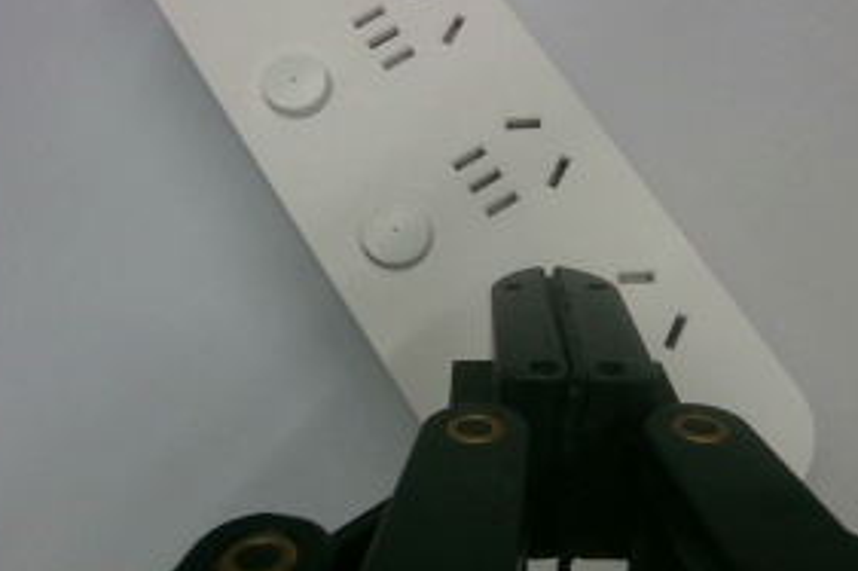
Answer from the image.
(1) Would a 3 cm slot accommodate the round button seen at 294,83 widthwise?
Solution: Yes.
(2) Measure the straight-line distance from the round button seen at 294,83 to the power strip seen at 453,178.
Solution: approx 4.2 cm
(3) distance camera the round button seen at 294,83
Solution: 14.6 cm.
